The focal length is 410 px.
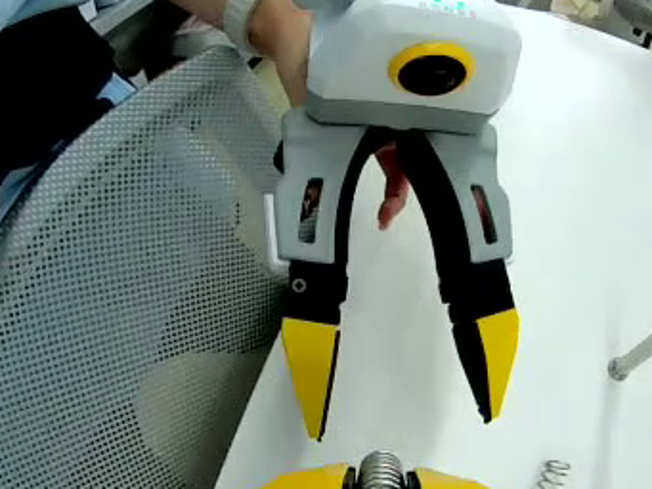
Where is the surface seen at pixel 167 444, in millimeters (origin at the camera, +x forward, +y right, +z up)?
(241, -113, -134)

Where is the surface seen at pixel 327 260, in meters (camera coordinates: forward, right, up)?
(0.154, 0.001, -0.006)

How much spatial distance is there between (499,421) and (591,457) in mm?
68

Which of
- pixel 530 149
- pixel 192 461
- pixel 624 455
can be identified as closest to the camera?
pixel 624 455

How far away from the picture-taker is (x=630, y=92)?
0.410 m

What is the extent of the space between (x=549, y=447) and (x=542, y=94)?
0.384m

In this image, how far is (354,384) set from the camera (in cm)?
23.6

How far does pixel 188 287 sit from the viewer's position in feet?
0.879

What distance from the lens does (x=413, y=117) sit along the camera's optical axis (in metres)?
0.151

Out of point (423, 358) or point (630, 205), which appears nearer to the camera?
point (423, 358)

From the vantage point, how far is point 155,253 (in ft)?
0.818

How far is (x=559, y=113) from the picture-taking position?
1.244ft

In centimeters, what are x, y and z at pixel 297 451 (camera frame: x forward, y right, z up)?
(21.4, -1.9, -12.0)

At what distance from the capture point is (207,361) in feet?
0.907

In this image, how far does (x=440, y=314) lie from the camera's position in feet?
0.843

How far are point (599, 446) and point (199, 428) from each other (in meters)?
0.272

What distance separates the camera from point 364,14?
0.350ft

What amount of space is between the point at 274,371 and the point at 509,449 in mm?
153

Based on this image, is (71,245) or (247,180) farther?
(247,180)

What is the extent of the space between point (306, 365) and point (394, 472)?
61 mm

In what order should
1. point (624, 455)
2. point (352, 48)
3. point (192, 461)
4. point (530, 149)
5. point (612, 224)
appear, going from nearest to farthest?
1. point (352, 48)
2. point (624, 455)
3. point (192, 461)
4. point (612, 224)
5. point (530, 149)

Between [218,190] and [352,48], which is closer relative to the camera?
[352,48]

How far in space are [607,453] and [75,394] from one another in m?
0.332
